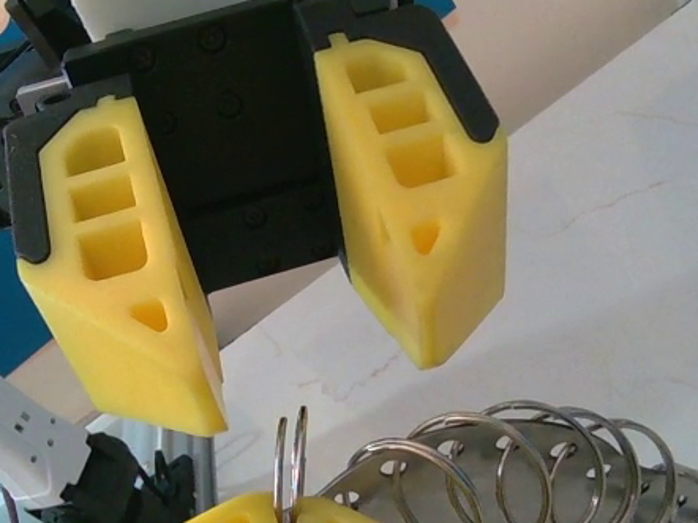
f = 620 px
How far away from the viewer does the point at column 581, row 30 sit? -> 75.4 cm.
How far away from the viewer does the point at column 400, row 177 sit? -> 10.9 cm.
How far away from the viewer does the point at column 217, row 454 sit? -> 62.4 cm.
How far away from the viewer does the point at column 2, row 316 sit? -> 74.5 cm.
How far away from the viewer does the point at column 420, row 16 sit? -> 12.9 cm.
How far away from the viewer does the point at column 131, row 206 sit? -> 10.8 cm.
